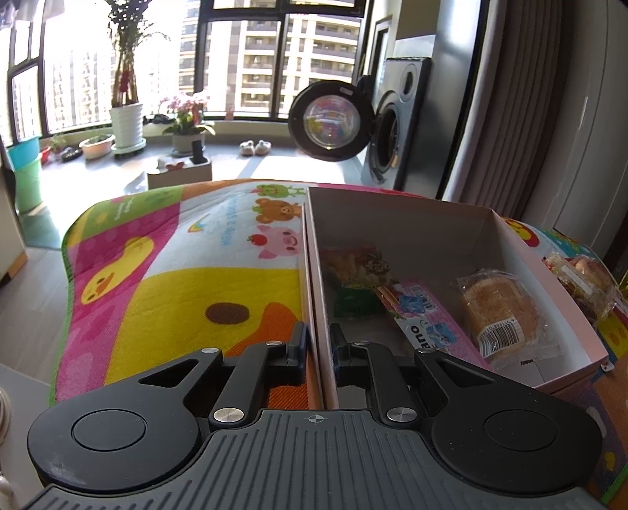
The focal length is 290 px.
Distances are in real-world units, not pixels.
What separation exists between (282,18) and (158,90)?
1228mm

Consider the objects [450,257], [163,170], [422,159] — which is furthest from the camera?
[422,159]

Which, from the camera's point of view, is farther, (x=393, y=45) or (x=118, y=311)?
(x=393, y=45)

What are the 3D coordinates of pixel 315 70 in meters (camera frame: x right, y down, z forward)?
(-0.005, -1.609, 2.163)

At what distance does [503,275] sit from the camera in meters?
0.211

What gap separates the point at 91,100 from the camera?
6.556ft

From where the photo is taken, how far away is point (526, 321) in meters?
0.169

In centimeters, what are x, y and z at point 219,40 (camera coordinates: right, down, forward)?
(-81.9, -185.3, 189.4)

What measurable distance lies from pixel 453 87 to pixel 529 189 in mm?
420

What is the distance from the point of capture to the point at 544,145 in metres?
0.670

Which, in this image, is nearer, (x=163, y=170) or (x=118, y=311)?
(x=118, y=311)

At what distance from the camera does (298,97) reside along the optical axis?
1.536 meters

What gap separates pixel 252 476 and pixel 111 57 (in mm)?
3177

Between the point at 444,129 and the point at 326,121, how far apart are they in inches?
36.86

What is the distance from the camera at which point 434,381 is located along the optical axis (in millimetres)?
73

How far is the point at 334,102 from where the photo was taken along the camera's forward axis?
1547mm

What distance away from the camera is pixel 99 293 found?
0.284 m

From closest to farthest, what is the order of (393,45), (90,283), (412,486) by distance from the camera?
(412,486), (90,283), (393,45)

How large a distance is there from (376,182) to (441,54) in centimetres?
81.8

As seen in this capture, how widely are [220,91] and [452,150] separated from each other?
218.8 centimetres

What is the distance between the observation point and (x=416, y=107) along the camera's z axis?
1.043m

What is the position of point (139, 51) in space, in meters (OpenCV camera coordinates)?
(-1.498, -1.749, 1.674)

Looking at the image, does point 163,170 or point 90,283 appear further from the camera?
point 163,170
